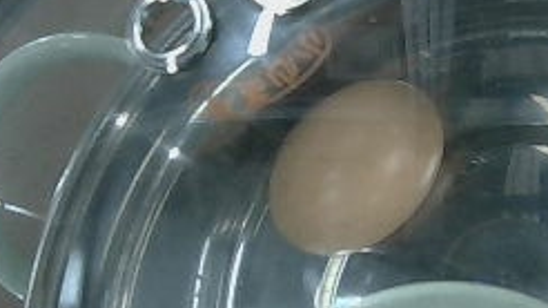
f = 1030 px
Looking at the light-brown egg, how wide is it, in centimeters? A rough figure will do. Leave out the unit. 5
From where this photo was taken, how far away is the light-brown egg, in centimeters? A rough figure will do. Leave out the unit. 27
